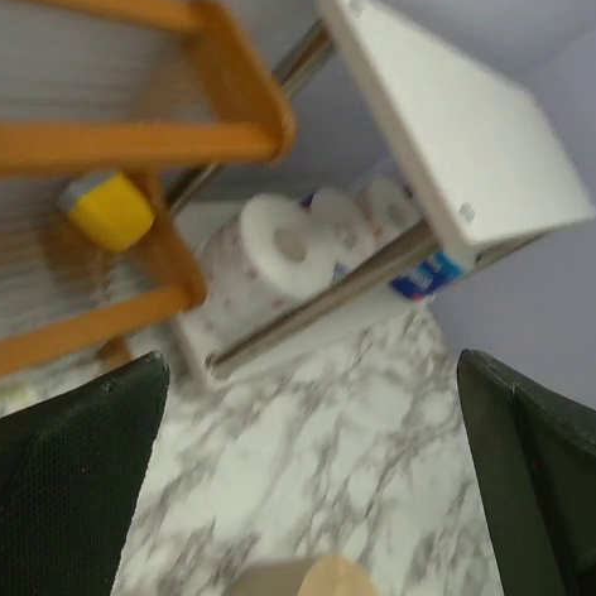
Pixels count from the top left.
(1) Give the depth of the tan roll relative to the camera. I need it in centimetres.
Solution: approximately 40.8cm
